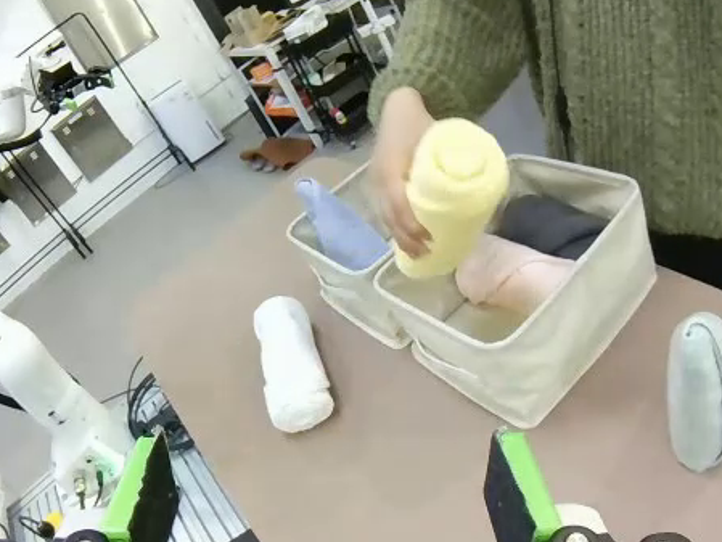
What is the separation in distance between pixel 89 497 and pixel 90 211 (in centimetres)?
361.7

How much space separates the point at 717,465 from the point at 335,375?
51.1 centimetres

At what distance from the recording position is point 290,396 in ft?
2.341

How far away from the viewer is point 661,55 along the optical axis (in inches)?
22.33

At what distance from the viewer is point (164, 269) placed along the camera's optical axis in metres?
3.174

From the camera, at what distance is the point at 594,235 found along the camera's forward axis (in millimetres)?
685

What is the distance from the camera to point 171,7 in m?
4.048

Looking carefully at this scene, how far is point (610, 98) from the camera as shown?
64.8 centimetres

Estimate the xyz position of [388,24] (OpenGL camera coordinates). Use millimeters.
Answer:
(176, 1436, -3217)

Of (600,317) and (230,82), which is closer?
(600,317)

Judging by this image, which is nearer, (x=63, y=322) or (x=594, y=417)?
(x=594, y=417)

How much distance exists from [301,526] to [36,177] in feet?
13.207

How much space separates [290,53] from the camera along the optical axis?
3170 millimetres

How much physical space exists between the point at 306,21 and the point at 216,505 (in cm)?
289.2

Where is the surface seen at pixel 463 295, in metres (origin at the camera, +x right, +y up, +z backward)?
(0.140, -0.032, -0.787)

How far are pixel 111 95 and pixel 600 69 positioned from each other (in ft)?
13.494

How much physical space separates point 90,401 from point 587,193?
92.7cm

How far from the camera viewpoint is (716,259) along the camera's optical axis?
2.316ft

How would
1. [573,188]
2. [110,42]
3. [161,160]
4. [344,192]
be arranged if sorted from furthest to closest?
[161,160] > [110,42] > [344,192] > [573,188]

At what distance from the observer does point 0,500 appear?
1043 millimetres

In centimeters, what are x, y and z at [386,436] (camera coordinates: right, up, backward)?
(3.3, -20.1, -69.4)

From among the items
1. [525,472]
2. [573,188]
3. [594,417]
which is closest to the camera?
[525,472]

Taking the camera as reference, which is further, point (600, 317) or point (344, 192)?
point (344, 192)
